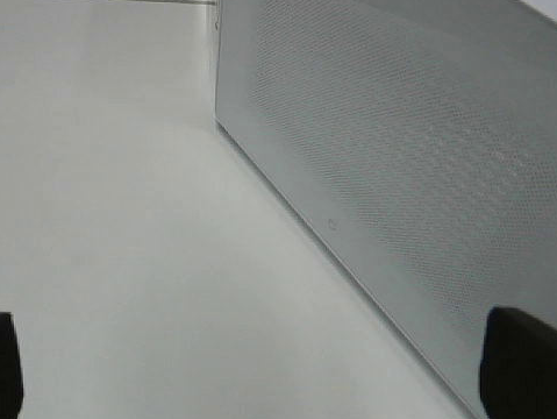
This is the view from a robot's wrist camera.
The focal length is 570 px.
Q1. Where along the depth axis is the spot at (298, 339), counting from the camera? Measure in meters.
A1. Approx. 0.398 meters

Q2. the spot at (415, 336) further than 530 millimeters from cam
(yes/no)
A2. No

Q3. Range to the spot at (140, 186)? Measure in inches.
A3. Approx. 18.8 inches

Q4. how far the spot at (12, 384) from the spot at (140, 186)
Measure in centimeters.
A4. Approx. 37.1 centimeters

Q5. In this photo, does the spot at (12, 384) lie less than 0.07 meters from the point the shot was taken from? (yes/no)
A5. No

